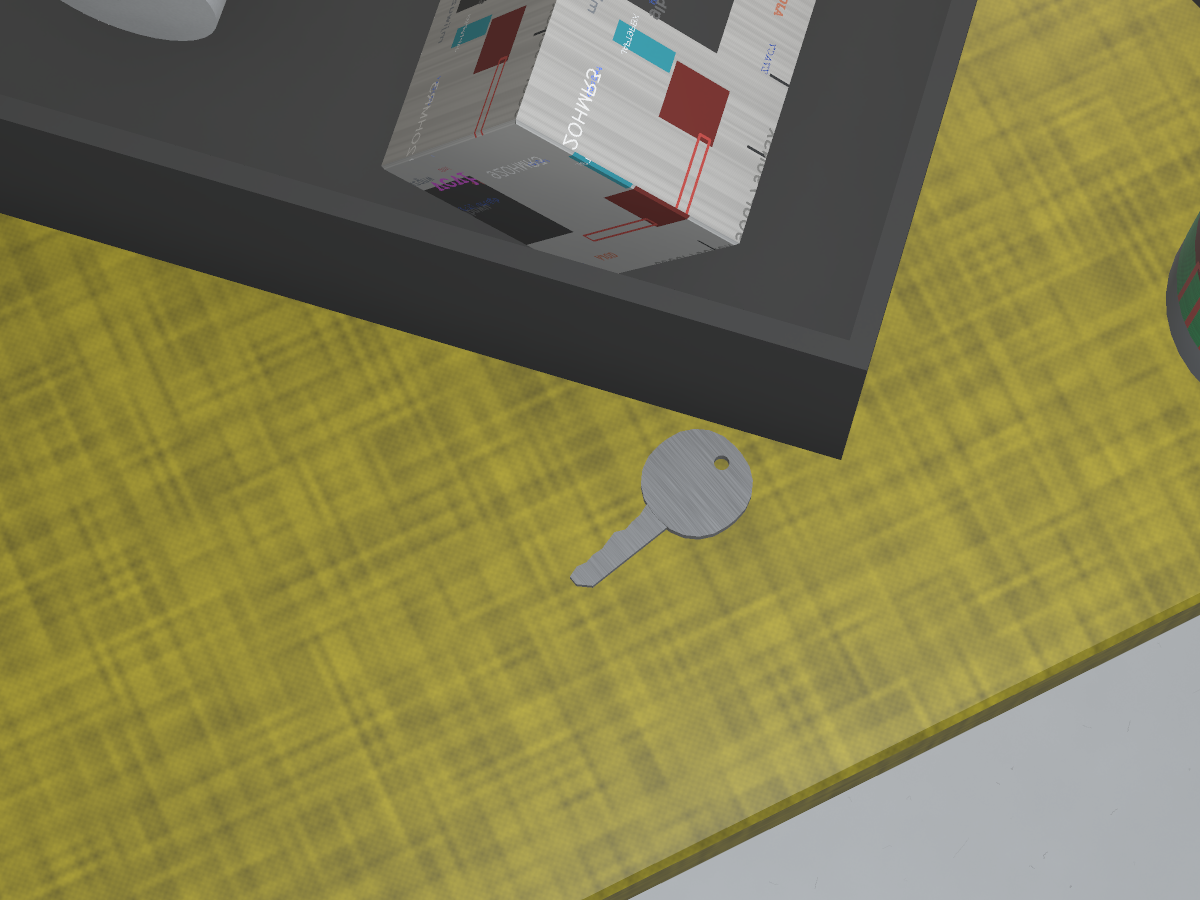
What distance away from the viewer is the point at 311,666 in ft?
2.337

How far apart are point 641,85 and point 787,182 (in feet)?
0.287

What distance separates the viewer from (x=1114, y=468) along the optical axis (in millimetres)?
727

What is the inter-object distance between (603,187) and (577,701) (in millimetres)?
133

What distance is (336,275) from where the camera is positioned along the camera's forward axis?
2.329ft

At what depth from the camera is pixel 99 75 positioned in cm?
75.6

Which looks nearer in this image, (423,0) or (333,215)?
(333,215)

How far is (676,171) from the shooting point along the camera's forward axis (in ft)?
2.211

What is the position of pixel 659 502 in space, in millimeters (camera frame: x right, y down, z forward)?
(15, 14, 721)

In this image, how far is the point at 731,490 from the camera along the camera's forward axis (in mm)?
722

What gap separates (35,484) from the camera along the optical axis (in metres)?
0.726

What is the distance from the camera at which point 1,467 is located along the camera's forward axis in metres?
0.727

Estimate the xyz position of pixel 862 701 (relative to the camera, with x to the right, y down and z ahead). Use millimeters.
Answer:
(67, 64, 709)

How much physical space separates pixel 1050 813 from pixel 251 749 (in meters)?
0.768

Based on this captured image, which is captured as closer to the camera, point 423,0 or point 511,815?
point 511,815

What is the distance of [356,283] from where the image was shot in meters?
0.711

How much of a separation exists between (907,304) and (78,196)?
21.8 cm

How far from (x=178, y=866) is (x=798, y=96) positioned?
0.262 m

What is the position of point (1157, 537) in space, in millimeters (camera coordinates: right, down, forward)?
(144, 23, 722)

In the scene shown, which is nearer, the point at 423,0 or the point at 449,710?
the point at 449,710

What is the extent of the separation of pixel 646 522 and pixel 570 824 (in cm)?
8.0
